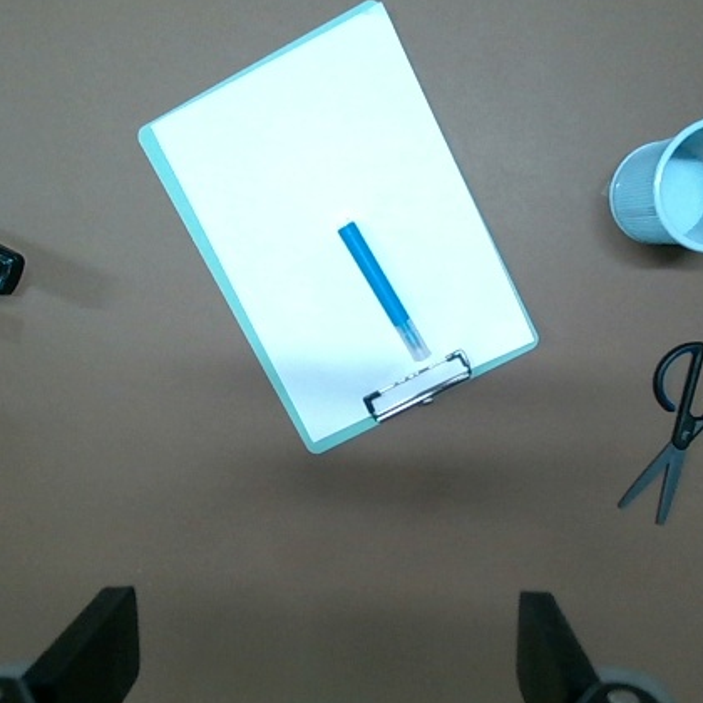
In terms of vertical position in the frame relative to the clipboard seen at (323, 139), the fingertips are further down.
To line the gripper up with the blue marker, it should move 1 millimetre to the right and 115 millimetres up.
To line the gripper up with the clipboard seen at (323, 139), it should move 29 millimetres to the left and 205 millimetres up.
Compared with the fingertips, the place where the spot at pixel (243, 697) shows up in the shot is lower.
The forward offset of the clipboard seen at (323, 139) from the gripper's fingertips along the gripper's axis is 388 millimetres.
